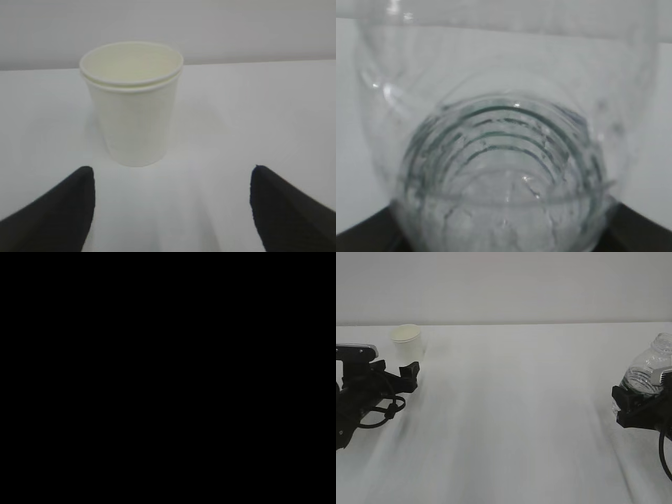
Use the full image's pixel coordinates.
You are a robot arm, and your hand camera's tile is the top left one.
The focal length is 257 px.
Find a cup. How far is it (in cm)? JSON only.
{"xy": [132, 105], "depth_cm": 16.9}
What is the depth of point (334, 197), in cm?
19.3
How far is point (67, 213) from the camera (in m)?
0.080
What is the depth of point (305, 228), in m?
0.071
